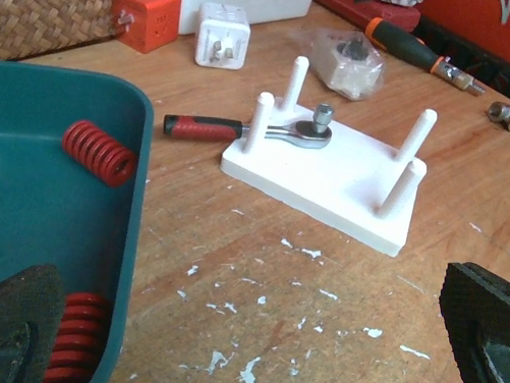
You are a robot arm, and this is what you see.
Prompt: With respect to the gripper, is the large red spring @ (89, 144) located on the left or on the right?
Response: Left.

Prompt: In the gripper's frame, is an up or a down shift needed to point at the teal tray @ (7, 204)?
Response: Down.

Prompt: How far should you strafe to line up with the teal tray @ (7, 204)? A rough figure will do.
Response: Left: 0.17 meters.

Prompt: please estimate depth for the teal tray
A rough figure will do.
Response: 0.27 meters.

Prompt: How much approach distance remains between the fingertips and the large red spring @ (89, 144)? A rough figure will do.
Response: 0.19 meters.

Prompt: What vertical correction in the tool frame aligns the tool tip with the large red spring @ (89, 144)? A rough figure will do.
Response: Down: 0.05 meters.

